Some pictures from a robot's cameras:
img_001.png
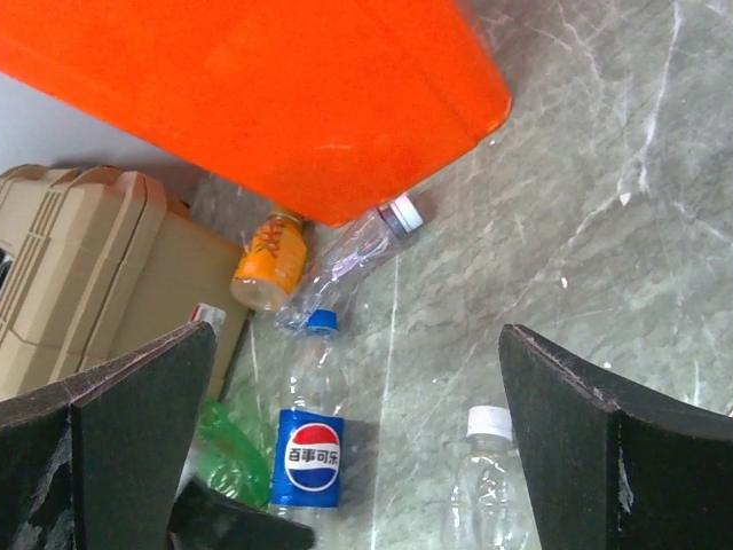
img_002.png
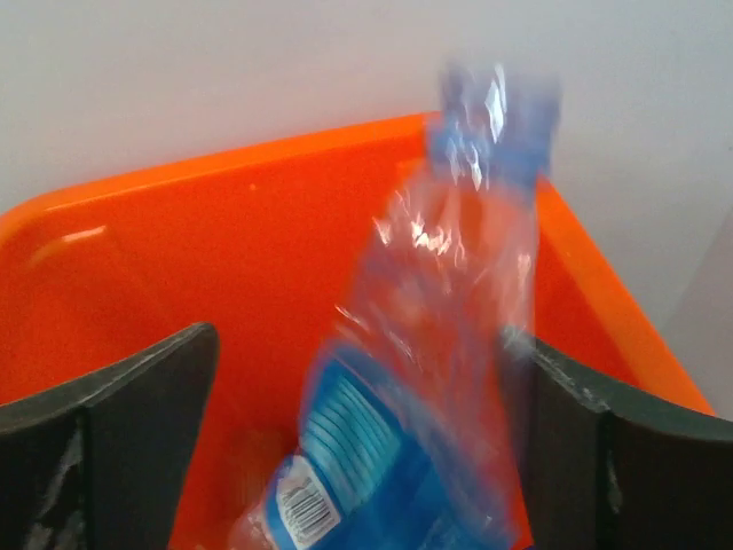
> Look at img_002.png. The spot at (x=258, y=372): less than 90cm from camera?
yes
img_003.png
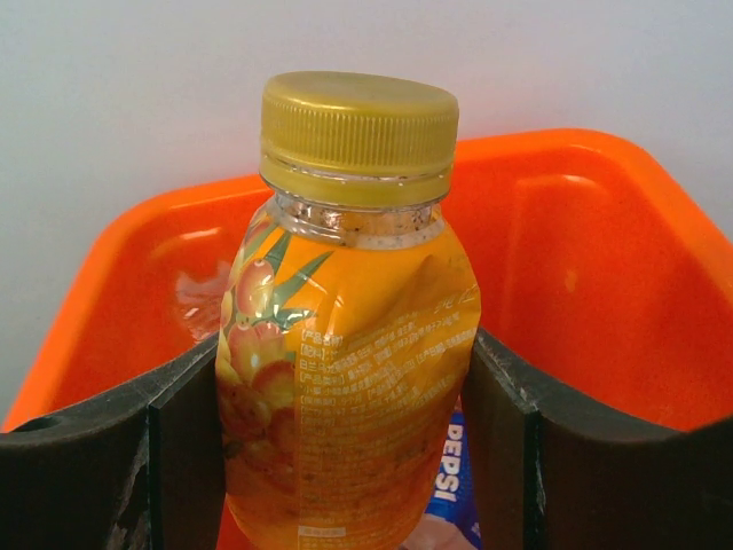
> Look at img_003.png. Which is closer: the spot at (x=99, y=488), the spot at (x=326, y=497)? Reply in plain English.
Closer: the spot at (x=99, y=488)
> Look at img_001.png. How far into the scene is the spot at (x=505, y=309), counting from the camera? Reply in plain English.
About 39.0cm.
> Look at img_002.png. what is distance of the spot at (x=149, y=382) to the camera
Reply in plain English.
Around 10.6cm.
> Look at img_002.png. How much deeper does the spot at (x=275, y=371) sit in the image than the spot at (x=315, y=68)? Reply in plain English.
Something like 13.5cm.
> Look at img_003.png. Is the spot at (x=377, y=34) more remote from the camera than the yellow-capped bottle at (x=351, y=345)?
yes
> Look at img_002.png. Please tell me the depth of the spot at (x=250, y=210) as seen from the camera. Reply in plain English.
30.2cm.
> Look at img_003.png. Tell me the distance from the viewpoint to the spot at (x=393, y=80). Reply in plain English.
11.2cm from the camera.
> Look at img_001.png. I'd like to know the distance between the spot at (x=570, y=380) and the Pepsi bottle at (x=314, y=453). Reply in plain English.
About 34.5cm, straight-line.
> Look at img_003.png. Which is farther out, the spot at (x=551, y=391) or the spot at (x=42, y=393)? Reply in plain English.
The spot at (x=42, y=393) is further.
